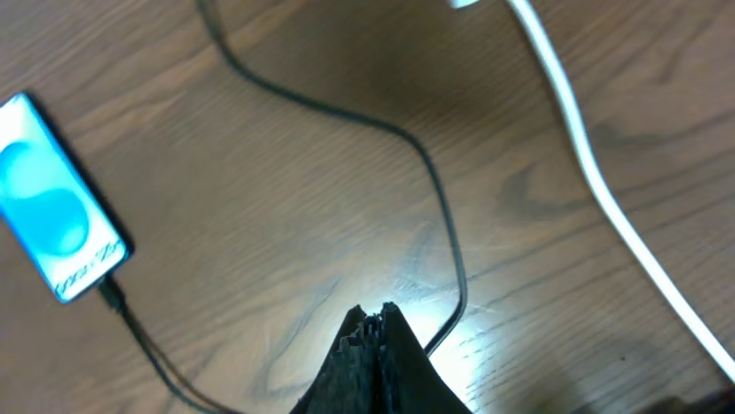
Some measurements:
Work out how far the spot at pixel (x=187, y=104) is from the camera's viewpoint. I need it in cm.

Looks like 28.3 centimetres.

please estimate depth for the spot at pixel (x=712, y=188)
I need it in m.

I'd estimate 0.249 metres.

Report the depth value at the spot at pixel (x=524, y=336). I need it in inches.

It's about 10.4 inches away.

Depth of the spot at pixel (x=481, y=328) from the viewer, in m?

0.266 metres or so.

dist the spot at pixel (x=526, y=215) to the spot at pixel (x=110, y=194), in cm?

The distance is about 31.5 centimetres.

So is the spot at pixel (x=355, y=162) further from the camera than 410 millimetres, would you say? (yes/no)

No

